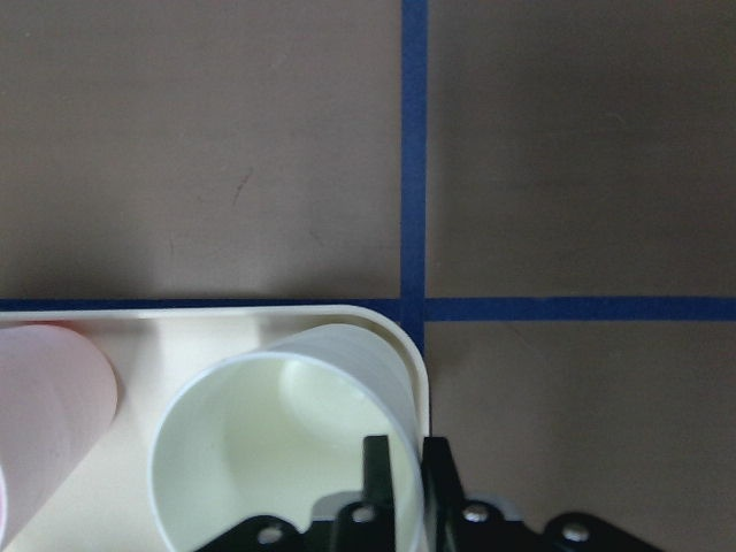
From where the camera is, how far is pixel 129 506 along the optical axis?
0.781 feet

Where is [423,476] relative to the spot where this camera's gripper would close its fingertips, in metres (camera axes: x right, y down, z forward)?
(0.002, -0.004, -0.016)

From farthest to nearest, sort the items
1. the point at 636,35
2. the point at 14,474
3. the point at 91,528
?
the point at 91,528, the point at 636,35, the point at 14,474

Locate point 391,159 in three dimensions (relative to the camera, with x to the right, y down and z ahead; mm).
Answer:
(8, -47, 212)

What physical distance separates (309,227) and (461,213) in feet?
0.202

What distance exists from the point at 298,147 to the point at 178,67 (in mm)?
56

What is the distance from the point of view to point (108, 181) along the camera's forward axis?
21.8 centimetres

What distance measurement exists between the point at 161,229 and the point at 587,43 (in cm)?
18.3

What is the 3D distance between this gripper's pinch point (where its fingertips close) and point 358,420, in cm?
6.1

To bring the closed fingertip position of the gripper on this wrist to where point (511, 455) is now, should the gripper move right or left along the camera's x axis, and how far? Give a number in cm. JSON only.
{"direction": "right", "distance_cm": 4.8}

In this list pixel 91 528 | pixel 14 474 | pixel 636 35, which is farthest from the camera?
pixel 91 528

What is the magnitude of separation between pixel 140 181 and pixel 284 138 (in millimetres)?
62

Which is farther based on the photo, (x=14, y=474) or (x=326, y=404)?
(x=326, y=404)

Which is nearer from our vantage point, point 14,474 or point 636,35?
point 14,474

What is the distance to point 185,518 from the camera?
16.9cm

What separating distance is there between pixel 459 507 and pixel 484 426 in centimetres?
11.5

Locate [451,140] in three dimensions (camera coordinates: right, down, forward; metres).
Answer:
(0.032, -0.054, 0.210)

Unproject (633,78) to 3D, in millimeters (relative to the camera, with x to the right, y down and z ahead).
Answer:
(100, -76, 204)

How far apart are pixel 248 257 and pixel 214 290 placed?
0.021 meters

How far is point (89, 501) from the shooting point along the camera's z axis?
0.238 m

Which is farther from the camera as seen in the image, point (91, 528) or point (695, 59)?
point (91, 528)

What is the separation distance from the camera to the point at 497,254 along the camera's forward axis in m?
0.216

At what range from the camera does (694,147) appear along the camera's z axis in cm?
20.7

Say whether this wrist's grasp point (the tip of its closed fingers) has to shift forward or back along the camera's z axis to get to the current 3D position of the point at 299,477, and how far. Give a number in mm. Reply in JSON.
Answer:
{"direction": "forward", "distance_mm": 47}

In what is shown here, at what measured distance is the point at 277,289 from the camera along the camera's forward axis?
8.75 inches

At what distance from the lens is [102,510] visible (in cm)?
23.9

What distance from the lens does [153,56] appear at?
210 millimetres
